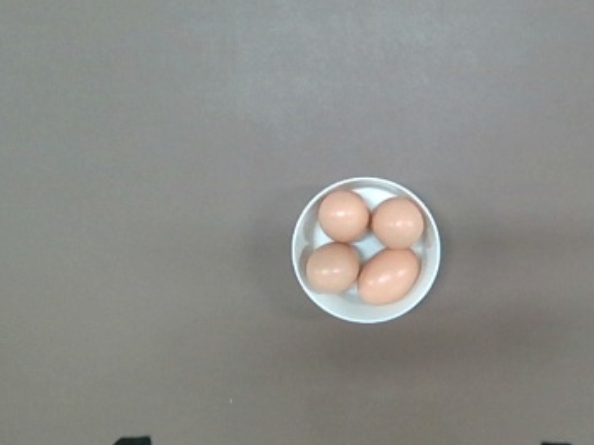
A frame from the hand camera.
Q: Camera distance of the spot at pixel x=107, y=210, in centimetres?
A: 59.7 centimetres
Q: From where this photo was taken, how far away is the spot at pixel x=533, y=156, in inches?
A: 21.1 inches
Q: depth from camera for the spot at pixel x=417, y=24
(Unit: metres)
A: 0.535 metres
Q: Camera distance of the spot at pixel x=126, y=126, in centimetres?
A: 58.4 centimetres
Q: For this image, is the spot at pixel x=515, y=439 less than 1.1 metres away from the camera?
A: yes
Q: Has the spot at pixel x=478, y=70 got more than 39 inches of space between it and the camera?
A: no
